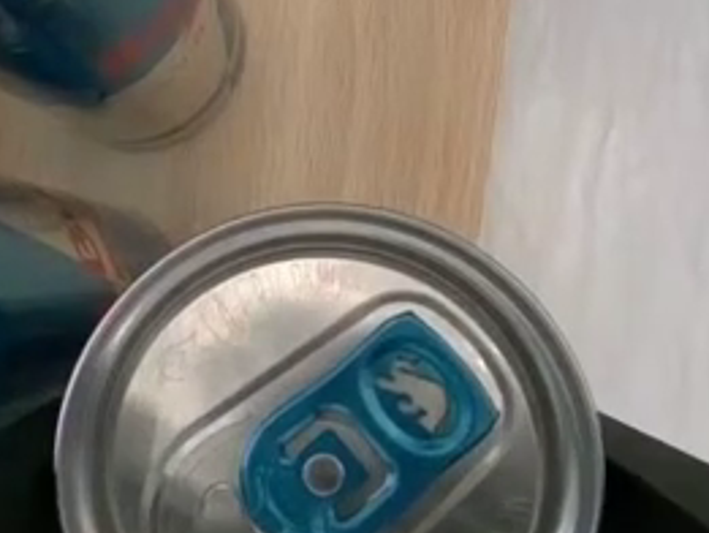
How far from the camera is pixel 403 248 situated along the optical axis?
0.080m

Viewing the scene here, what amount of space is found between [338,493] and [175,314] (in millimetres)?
22

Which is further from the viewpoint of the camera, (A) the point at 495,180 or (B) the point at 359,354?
(A) the point at 495,180

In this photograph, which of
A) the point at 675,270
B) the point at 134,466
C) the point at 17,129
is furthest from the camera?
the point at 675,270

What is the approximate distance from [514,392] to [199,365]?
2.8cm

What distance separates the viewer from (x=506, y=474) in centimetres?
7.9

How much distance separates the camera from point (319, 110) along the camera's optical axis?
0.214m

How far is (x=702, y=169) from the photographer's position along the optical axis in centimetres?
26.2

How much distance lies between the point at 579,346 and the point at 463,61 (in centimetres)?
9.3

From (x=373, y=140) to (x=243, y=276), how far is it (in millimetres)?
139

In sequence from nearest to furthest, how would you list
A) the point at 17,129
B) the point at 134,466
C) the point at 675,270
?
the point at 134,466
the point at 17,129
the point at 675,270

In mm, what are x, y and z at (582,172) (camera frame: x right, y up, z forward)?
(63, 26, 262)

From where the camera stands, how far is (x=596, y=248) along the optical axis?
262 mm

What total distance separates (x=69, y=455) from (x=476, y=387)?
3.7 centimetres

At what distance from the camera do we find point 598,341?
261 millimetres

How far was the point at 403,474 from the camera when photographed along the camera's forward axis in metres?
0.078

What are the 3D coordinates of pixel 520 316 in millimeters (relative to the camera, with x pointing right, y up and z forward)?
(14, -4, 80)

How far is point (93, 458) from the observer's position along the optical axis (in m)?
0.077

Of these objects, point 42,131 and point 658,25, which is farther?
point 658,25

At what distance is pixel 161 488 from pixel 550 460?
34 millimetres

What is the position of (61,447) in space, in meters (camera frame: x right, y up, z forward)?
(-0.026, -0.016, 0.076)

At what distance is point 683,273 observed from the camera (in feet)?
0.859

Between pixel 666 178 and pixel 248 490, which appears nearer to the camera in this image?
pixel 248 490
